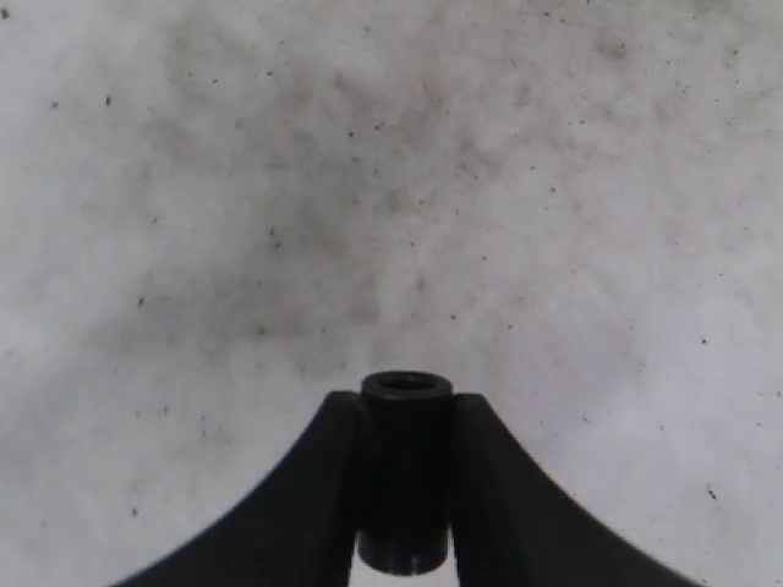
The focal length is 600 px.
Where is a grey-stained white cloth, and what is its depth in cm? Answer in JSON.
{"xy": [366, 184], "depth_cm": 15.7}
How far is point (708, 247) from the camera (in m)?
0.178
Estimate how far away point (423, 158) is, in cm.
16.1
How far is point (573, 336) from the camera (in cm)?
16.9
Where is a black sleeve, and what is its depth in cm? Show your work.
Position in the image: (405, 471)
Edge pixels: (373, 472), (448, 474)
Size in pixels = √((448 − 373)² + (474 − 472)²) = 75 px
Physical size ≈ 1.3 cm
Distance from the camera = focal length × physical size ÷ size in pixels = 600 × 1.3 ÷ 75 = 10.4 cm
